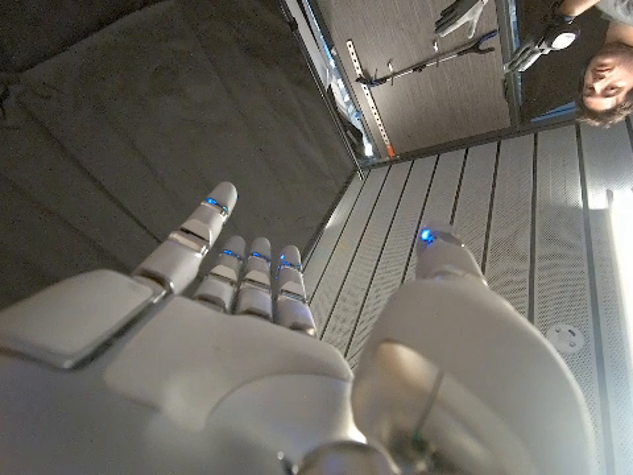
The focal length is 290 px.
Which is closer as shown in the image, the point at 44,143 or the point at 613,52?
the point at 44,143

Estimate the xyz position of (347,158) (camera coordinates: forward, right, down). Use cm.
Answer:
(115.4, 12.1, -28.4)

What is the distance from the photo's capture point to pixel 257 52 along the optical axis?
0.82 metres

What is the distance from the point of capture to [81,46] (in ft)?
1.81

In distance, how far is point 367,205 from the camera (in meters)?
2.09

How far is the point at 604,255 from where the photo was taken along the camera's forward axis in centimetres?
112.4

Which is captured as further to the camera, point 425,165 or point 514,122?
point 425,165

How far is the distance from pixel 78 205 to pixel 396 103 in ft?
5.71

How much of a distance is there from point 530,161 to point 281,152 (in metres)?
1.37

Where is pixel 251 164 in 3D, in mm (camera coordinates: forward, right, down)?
(862, -193, -199)

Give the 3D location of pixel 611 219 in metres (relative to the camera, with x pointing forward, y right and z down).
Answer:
(1.178, 1.163, -0.064)

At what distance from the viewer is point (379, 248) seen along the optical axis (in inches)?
70.13

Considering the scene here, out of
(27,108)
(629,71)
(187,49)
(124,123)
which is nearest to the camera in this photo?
(27,108)

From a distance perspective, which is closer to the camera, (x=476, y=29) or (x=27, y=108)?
(x=27, y=108)

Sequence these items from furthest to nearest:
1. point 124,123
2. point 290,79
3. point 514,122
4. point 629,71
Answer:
point 514,122 → point 629,71 → point 290,79 → point 124,123

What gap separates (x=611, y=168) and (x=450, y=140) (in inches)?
30.60

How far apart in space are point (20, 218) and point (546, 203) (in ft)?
5.92

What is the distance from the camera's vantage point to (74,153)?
0.55 meters

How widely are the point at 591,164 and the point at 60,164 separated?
6.298 ft

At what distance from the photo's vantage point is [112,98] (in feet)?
1.96

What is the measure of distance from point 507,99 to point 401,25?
2.213 feet

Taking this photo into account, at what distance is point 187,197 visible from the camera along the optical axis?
738 millimetres

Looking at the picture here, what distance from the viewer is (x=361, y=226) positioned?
199.9 centimetres
